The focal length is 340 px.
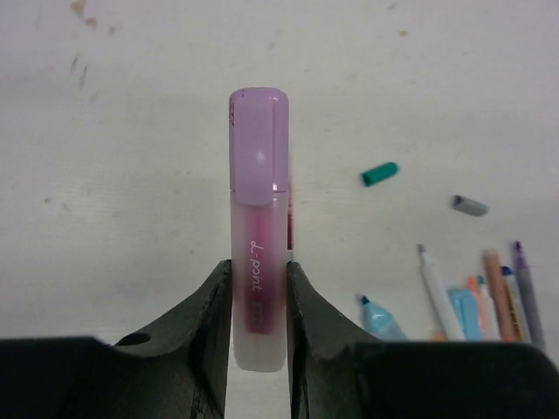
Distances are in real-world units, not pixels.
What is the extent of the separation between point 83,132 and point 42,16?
0.09 m

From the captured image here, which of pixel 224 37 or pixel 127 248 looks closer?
pixel 127 248

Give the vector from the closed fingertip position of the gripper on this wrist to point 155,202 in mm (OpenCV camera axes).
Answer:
(-84, -31, 96)

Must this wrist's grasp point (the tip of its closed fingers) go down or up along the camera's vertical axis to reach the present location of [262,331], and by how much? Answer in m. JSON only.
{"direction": "down", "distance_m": 0.025}

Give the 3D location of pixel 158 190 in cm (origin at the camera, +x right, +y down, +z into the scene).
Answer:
(-9.1, -1.5, 24.5)

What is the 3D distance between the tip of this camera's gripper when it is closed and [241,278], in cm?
1.4

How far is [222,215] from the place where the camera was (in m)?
0.26

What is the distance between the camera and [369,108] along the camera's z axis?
0.969ft

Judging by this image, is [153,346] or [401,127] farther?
[401,127]

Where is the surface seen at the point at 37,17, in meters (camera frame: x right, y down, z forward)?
(-0.172, -0.136, 0.235)

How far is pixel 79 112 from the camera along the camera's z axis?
236 mm

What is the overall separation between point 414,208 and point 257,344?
8.17 inches

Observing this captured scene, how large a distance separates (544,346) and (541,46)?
0.997 ft

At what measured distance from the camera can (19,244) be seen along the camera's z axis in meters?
0.22

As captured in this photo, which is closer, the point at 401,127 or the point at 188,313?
the point at 188,313

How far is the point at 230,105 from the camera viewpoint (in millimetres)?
128

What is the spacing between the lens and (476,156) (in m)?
0.32

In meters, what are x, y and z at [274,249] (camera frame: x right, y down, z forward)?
(-0.004, 0.015, 0.135)

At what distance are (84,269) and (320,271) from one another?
0.17 metres

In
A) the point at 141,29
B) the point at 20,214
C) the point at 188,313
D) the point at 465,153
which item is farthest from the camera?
the point at 465,153

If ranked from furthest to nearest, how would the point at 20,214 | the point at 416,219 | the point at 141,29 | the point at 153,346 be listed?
the point at 416,219 > the point at 141,29 > the point at 20,214 > the point at 153,346

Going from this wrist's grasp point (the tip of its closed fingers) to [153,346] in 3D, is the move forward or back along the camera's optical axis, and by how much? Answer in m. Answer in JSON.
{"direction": "back", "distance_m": 0.081}

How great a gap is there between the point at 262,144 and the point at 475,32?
0.33m

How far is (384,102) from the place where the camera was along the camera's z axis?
0.983ft

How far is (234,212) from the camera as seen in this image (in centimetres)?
13.4

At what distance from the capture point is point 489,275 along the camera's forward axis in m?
0.31

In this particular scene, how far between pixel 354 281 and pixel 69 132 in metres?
0.24
